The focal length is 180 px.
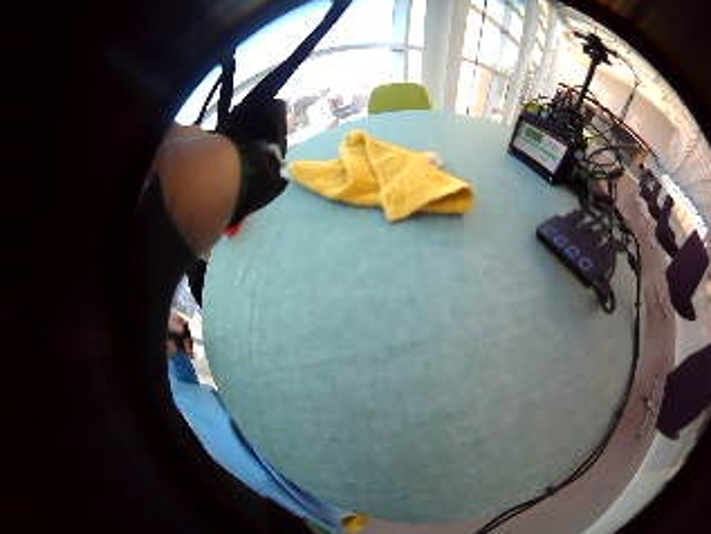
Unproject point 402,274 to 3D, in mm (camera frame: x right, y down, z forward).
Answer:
(43, 7, 165)

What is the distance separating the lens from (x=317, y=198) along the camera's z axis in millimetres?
269

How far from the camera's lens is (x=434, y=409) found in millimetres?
102

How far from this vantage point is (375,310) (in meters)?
0.156

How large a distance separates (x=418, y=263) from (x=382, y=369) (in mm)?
100

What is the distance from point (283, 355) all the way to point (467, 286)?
183 mm

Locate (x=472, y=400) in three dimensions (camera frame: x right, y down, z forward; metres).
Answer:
(0.079, 0.105, 0.095)

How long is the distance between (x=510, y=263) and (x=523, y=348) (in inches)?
3.34

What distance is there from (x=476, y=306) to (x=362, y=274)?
109mm

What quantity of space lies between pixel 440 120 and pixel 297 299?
1.757 feet

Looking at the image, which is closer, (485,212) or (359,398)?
(359,398)

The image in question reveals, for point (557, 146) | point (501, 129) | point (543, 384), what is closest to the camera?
point (543, 384)

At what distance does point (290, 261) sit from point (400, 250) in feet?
0.422

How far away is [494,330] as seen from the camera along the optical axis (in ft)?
0.370

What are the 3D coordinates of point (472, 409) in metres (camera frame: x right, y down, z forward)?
(0.077, 0.112, 0.091)

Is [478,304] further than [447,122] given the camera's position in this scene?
No

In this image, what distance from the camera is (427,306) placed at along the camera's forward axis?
0.144 meters

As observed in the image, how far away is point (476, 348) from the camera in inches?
4.43

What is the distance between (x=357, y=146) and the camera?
11.01 inches

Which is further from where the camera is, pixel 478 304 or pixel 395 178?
pixel 395 178

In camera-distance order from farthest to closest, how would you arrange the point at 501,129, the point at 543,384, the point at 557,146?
the point at 501,129
the point at 557,146
the point at 543,384

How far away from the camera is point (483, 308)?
12.5 cm

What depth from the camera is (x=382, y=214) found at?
0.211 meters
